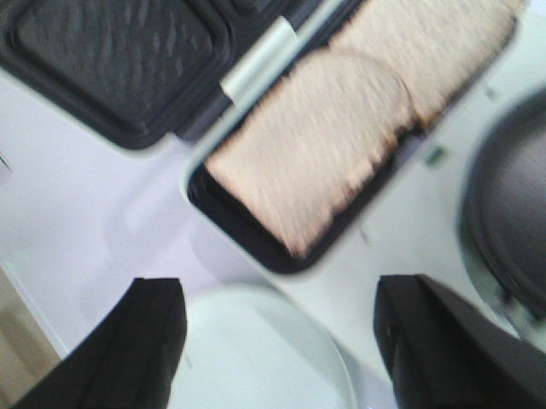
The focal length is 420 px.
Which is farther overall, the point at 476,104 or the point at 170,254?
the point at 170,254

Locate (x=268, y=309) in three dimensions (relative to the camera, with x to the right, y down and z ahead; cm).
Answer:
(-0.2, 9.0, 32.8)

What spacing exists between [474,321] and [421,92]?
0.22 metres

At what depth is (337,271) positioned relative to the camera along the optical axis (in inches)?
10.50

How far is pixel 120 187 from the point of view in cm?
41.8

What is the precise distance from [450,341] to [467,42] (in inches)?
9.81

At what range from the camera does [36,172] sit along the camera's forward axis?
1.505 feet

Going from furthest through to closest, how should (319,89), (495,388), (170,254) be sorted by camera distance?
(170,254), (319,89), (495,388)

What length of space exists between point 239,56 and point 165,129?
7.5cm

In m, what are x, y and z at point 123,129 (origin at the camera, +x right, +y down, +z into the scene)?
(-0.102, -0.046, 0.293)

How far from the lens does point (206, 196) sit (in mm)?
314

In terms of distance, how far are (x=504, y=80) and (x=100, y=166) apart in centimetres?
36.6

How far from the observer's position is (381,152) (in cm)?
27.3

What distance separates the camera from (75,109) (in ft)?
0.90

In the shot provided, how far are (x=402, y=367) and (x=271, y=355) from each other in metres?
0.24

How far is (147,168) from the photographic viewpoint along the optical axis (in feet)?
1.37

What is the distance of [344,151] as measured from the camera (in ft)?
0.88

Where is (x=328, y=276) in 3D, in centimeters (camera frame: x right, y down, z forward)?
(3.7, 5.2, 26.7)

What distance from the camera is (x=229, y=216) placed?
11.87 inches

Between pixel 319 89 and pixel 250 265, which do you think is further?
pixel 250 265

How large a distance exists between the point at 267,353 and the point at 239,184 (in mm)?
140

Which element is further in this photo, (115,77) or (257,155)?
(115,77)

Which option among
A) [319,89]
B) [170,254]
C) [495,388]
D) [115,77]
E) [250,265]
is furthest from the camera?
[170,254]
